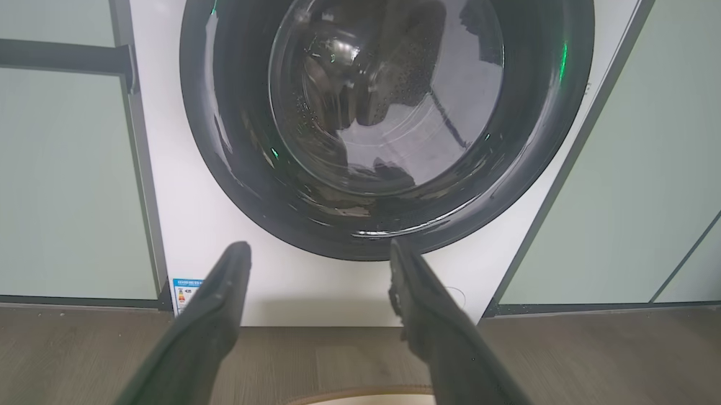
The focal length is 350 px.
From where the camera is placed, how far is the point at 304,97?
0.46 metres

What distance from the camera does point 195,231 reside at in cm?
51.3

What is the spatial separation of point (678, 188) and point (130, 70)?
92.2 cm

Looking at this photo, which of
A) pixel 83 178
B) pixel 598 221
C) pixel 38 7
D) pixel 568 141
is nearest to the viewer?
pixel 38 7

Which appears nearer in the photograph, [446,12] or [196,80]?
[196,80]

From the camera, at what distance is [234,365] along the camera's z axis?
60.1cm

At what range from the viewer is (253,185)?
0.46m

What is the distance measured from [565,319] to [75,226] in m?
1.02

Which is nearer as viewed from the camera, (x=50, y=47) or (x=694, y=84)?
(x=50, y=47)

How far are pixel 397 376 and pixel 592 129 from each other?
0.53 metres

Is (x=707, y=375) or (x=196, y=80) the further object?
(x=707, y=375)

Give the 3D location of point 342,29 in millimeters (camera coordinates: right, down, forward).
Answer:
(-23, -209, 426)

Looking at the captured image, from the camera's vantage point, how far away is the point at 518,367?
721 millimetres

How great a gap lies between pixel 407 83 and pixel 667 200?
0.58 meters

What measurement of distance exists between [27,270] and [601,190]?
970mm

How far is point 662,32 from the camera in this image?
518mm

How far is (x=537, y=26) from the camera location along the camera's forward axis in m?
0.44

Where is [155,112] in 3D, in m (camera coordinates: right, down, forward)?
(-0.255, -0.113, 0.419)

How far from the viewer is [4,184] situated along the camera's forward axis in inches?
16.91

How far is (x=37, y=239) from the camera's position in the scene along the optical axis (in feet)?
1.58

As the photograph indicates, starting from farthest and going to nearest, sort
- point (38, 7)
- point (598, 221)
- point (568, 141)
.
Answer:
1. point (598, 221)
2. point (568, 141)
3. point (38, 7)

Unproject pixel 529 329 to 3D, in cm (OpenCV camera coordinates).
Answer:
(37.8, 28.5, 82.3)

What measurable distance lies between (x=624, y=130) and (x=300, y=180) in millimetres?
522
